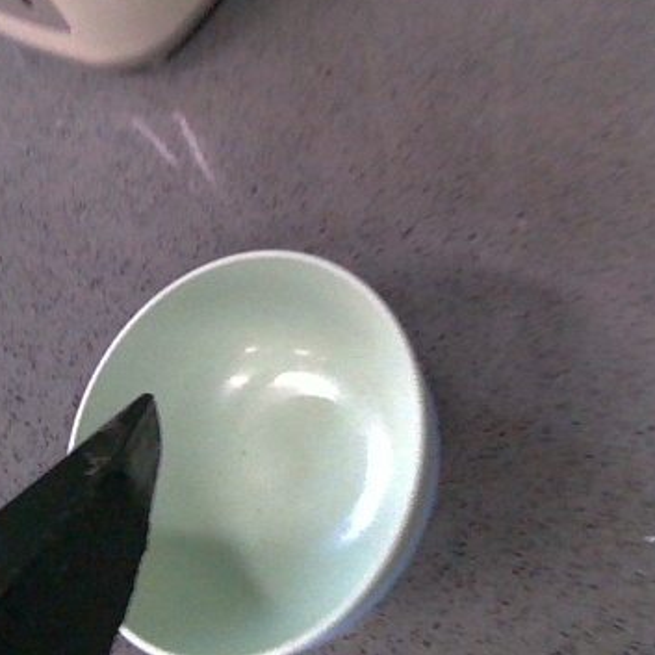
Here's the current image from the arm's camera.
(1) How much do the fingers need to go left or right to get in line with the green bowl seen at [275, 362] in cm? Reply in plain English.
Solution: Should be 4.4 cm left.
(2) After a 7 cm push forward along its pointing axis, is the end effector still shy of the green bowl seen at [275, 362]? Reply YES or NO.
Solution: YES
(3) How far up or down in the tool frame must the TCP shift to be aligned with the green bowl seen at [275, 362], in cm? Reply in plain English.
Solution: It's 11.9 cm down in the gripper's frame.
